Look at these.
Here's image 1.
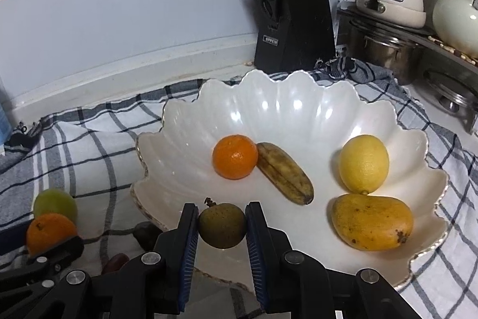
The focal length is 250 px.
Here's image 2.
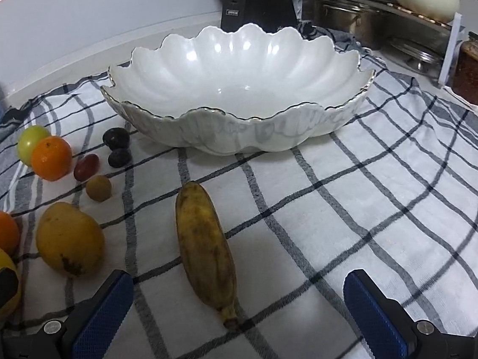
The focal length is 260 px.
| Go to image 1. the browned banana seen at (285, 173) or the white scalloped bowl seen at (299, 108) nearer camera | The browned banana. |
